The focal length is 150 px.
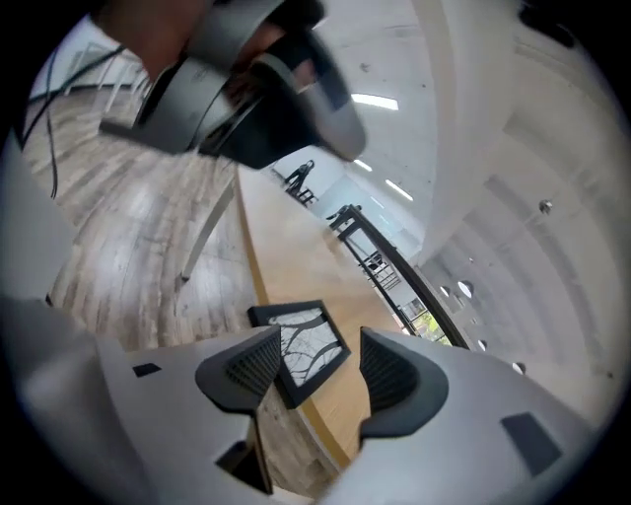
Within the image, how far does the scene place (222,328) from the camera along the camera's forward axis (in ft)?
2.42
